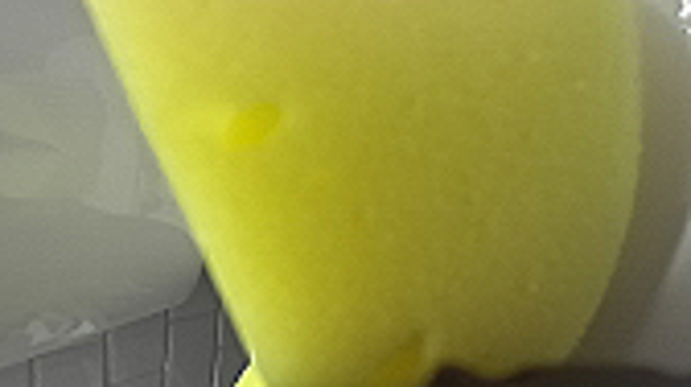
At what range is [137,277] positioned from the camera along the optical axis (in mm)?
336

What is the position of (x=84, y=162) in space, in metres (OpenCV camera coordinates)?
(-0.202, -0.027, 0.286)

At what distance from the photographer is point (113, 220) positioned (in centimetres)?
30.5

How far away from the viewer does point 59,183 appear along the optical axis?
279 millimetres

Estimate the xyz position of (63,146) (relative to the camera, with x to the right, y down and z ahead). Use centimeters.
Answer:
(-21.0, -3.9, 27.6)

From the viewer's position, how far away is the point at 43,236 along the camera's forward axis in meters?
0.280

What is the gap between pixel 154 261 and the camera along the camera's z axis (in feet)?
1.106

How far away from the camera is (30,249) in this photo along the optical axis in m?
0.277

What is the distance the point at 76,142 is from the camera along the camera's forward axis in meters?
0.279

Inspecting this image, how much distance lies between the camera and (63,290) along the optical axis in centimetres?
30.0

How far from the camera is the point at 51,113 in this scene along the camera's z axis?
267 millimetres

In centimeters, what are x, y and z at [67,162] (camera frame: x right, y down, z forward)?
(-21.0, -2.7, 27.9)
